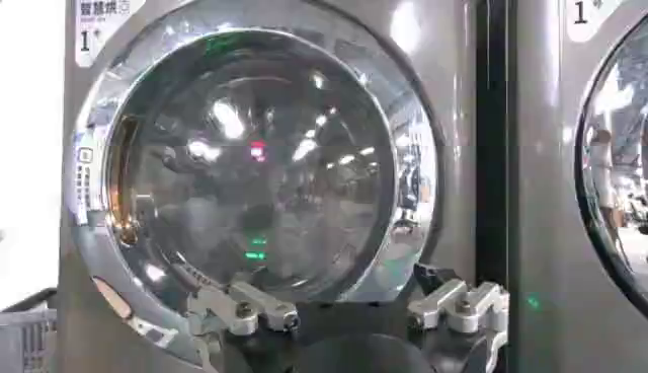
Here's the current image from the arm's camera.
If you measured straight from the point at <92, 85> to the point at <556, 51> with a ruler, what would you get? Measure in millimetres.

699 mm.

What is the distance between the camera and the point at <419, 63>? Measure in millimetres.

518 mm.

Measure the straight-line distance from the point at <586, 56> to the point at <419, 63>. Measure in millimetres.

232 mm.

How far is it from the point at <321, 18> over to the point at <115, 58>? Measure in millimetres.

326 mm.

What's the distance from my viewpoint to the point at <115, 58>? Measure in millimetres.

519 mm.

